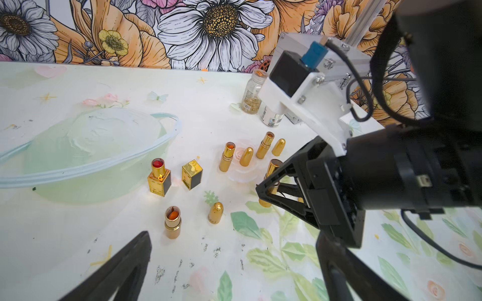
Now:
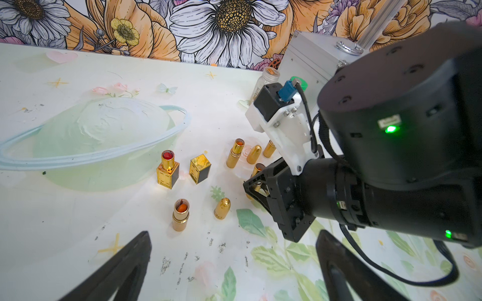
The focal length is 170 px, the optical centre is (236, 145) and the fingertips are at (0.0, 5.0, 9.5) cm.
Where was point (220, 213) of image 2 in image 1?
[214, 218]
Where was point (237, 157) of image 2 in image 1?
[229, 160]
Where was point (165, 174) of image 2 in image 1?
[156, 182]
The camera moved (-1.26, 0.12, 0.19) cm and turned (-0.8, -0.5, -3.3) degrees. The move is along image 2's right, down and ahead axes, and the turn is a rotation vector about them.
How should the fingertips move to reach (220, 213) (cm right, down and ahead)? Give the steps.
In image 1: (214, 218)
Lens distortion: small
Without the rotation = (214, 218) rotated by (0.8, 0.5, 3.3) degrees = (212, 214)
Shift in x = 212 - 220 = -8 px, too small to triangulate
Estimated depth ≈ 23.8 cm
Right of the camera ≈ -2.1 cm
Down from the camera ≈ 9.0 cm
From the fingertips = (right, down, depth) - fingertips = (-2.1, 9.0, 23.8) - (0.0, 5.0, 9.5) = (-2.1, 4.0, 14.3) cm
Between the fingers? no
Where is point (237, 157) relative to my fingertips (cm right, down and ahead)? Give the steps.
In image 1: (229, 160)
Lens distortion: small
Without the rotation = (229, 160) rotated by (0.8, 0.5, 3.3) degrees = (230, 157)
Shift in x = 230 - 237 = -7 px, too small to triangulate
Estimated depth ≈ 29.2 cm
Right of the camera ≈ 0.3 cm
Down from the camera ≈ 1.9 cm
From the fingertips = (right, down, depth) - fingertips = (0.3, 1.9, 29.2) - (0.0, 5.0, 9.5) = (0.3, -3.1, 19.7) cm
Between the fingers? no
